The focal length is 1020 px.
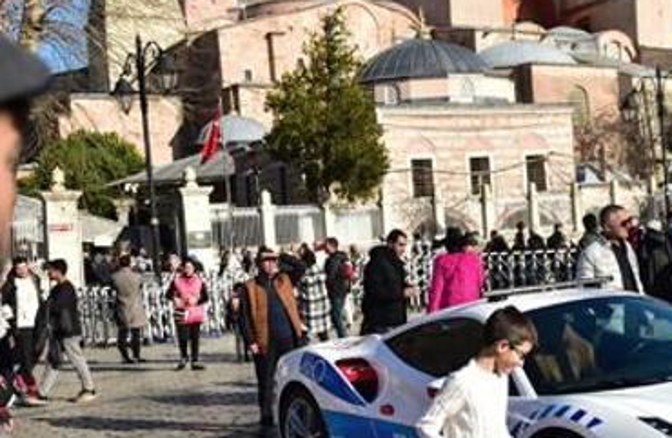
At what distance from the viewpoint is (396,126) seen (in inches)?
1631

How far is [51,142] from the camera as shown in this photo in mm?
45262

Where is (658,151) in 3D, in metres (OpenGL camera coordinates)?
(18.04, 3.80, -55.62)

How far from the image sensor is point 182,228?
24050 millimetres

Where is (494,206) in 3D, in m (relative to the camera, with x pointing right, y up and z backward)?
(5.78, 0.47, -36.77)

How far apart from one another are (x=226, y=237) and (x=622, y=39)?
47.2 meters

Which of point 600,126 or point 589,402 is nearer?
point 589,402

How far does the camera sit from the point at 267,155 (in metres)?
41.8

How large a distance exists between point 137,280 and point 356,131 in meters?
20.2

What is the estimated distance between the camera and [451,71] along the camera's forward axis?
154ft

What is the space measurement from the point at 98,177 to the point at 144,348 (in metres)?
25.6

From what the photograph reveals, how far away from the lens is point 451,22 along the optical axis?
65.1m

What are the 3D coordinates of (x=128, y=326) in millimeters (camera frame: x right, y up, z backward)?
(-3190, -1668, -16338)

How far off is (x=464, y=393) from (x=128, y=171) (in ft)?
140

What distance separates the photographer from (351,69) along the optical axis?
37202 mm

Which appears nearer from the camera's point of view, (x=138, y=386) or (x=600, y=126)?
(x=138, y=386)

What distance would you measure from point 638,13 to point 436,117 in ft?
111

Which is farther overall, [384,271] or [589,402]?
[384,271]

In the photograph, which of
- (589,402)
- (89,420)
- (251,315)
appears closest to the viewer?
(589,402)

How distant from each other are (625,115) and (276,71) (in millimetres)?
19280

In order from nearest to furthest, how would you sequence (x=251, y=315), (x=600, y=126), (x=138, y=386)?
(x=251, y=315) → (x=138, y=386) → (x=600, y=126)

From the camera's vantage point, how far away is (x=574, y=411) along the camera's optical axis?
4.82 meters

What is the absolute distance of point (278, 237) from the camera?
1127 inches
